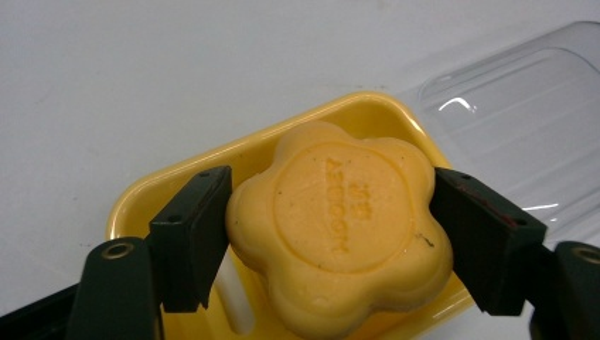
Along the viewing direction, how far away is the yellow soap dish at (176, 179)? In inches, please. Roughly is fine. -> Approximately 5 in.
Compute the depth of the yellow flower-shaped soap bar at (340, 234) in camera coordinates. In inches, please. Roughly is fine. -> Depth: 3 in.
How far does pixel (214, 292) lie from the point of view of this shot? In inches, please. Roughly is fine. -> 5 in or so.
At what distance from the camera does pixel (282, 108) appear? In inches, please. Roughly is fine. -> I'd estimate 7 in.
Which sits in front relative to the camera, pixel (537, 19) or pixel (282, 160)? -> Pixel (282, 160) is closer.
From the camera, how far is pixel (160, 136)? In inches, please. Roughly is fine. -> It's 7 in away.
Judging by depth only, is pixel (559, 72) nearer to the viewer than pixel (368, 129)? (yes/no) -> no
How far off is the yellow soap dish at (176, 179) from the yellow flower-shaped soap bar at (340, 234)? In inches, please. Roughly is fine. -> roughly 3 in
